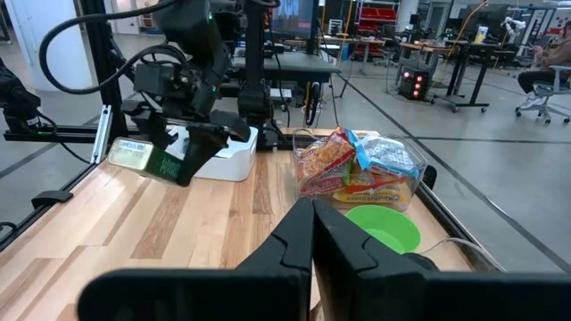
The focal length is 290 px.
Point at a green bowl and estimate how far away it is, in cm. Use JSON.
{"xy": [389, 226], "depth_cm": 50.2}
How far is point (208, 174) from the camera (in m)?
0.64
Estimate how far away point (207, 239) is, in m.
0.47
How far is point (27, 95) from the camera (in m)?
0.71
